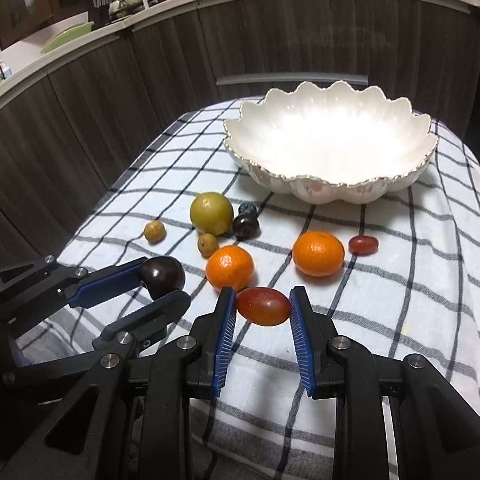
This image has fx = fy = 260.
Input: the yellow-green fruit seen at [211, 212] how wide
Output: It's about 4.8 cm across.
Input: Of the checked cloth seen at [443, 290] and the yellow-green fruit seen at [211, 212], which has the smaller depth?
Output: I'd say the checked cloth.
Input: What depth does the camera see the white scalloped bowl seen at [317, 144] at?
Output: About 36.8 cm.
